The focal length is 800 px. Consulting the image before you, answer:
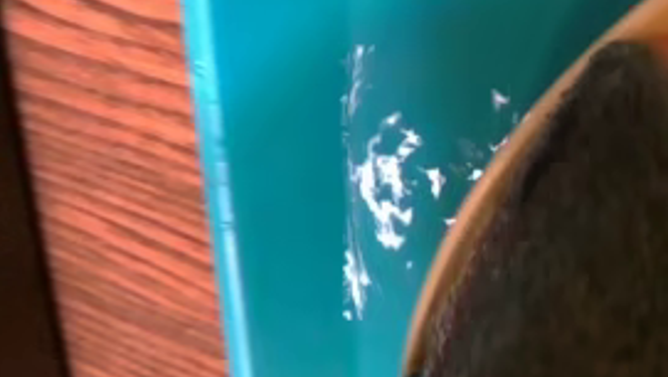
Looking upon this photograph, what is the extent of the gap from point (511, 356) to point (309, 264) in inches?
1.93

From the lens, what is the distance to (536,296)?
0.240 feet

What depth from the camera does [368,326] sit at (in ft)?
0.421

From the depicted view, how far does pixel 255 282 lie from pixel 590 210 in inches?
2.21

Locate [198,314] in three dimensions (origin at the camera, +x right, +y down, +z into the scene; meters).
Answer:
(-0.024, 0.023, 0.155)

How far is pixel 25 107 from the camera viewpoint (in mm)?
149

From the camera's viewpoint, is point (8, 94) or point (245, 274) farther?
point (8, 94)

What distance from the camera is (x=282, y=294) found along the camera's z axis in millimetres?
118

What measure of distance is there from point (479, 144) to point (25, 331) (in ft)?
0.352

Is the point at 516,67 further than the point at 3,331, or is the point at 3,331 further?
the point at 3,331

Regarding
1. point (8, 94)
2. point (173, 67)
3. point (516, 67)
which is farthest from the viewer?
point (8, 94)

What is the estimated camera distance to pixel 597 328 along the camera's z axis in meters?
0.071

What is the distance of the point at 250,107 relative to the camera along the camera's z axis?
0.101 meters

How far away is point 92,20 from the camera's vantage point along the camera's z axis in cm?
13.2

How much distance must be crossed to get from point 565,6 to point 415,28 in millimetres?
19

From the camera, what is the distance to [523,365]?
0.242 feet

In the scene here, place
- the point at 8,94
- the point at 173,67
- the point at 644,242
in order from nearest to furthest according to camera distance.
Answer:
the point at 644,242
the point at 173,67
the point at 8,94

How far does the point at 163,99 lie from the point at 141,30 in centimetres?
1.1

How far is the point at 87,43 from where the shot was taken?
0.135 metres

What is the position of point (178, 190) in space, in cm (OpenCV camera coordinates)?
(-2.5, 0.0, 14.1)

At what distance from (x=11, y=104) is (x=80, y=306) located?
0.145 feet

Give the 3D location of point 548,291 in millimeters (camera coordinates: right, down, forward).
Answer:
(20, 10, 73)

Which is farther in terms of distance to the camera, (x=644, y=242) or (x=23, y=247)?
(x=23, y=247)
